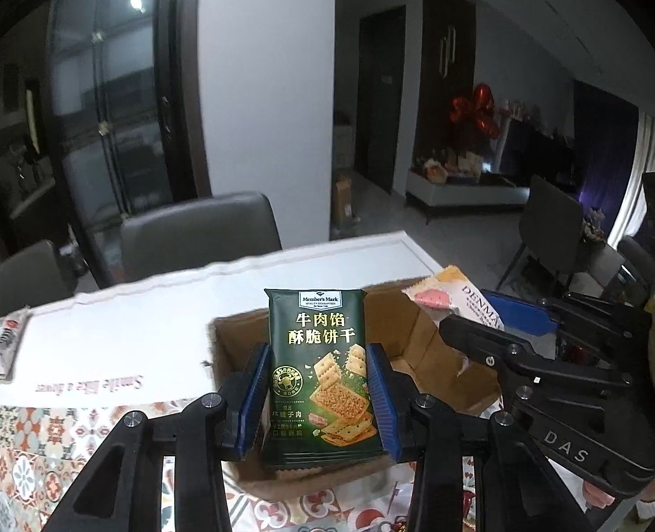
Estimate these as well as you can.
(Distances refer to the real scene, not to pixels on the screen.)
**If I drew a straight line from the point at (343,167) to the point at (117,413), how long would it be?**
approx. 3568 mm

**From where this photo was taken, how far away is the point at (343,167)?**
approx. 3443 mm

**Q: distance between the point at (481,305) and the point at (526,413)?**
approx. 75 mm

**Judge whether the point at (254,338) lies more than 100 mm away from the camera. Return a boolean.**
true

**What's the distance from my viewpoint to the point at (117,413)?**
approx. 254 mm

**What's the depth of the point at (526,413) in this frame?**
approx. 65 mm

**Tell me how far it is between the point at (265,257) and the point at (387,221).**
approx. 1878 mm

